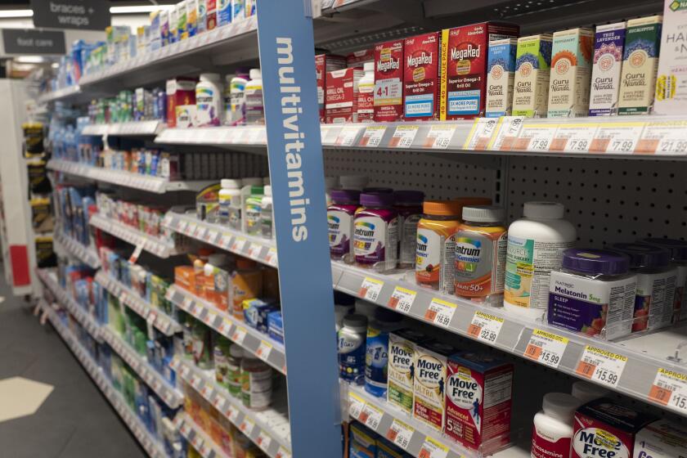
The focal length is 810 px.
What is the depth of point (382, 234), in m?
1.157
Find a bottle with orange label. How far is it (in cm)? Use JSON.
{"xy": [481, 254], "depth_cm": 98.8}
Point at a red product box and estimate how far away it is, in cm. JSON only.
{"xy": [478, 401], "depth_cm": 102.4}
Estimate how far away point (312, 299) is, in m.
1.093
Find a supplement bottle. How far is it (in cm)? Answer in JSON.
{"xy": [535, 257], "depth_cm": 93.0}
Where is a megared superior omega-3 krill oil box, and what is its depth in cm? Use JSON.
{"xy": [468, 67], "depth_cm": 99.4}
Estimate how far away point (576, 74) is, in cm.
88.5
